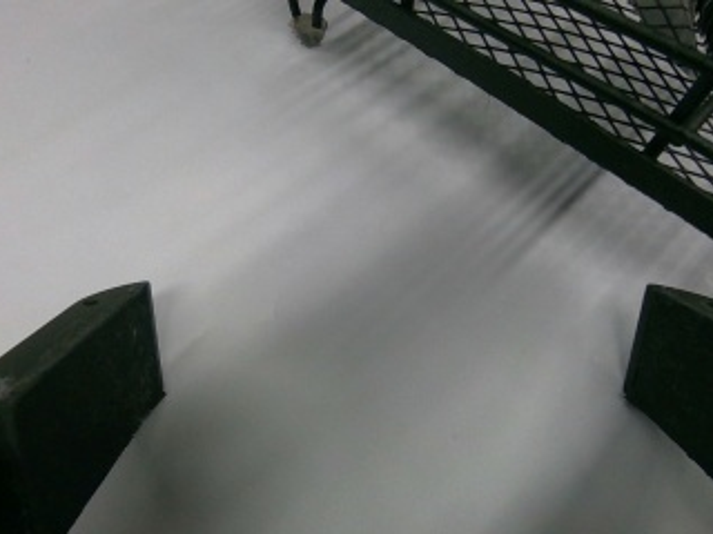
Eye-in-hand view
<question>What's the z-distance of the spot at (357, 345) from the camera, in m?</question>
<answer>0.134 m</answer>
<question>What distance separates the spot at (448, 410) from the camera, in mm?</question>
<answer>127 mm</answer>
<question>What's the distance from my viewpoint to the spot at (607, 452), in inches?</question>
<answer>4.8 in</answer>
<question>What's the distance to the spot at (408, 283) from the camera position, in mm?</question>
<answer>143 mm</answer>
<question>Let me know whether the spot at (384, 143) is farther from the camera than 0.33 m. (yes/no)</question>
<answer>No</answer>
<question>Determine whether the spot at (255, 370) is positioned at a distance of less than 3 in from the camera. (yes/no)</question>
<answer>No</answer>
